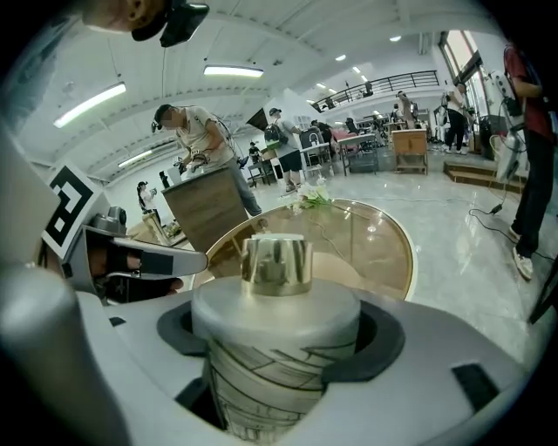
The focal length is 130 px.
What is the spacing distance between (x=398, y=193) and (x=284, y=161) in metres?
1.842

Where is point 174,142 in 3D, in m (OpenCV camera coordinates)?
(-3.410, -2.585, 3.302)

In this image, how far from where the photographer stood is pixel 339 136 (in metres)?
2.604

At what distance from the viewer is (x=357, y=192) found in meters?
1.579

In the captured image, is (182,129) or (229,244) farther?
(182,129)

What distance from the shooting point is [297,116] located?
3550mm

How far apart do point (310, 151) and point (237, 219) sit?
8.610ft

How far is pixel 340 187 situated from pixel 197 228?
1984 mm

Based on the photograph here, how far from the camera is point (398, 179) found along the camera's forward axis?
5.002 feet

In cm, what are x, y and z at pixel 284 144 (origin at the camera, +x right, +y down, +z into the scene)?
(11.4, -130.7, 206.5)

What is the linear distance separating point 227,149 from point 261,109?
3.585 metres

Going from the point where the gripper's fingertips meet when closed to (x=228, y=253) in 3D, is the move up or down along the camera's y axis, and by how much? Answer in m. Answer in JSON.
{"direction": "down", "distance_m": 0.075}

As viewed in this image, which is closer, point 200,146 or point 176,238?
point 176,238

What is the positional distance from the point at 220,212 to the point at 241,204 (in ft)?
0.587

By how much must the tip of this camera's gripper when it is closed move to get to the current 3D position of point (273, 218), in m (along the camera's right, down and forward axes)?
(-0.014, -0.063, 0.472)

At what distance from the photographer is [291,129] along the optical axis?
75.79 inches

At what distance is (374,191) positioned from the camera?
1.456 metres

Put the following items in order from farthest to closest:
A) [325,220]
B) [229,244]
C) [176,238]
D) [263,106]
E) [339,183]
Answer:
[263,106] → [339,183] → [176,238] → [229,244] → [325,220]

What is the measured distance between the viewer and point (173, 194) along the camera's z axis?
2.133 ft

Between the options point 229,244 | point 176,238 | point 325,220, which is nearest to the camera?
point 325,220

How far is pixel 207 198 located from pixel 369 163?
2825mm

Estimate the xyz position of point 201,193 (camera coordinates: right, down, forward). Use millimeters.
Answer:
(-486, -170, 765)

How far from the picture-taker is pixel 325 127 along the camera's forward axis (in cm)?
319.1

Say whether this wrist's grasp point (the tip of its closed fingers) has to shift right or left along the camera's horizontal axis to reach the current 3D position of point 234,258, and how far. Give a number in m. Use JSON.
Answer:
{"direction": "left", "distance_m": 0.158}

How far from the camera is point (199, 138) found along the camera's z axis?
98.7 cm

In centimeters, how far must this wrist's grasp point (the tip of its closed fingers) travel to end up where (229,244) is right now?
44.3

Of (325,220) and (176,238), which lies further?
(176,238)
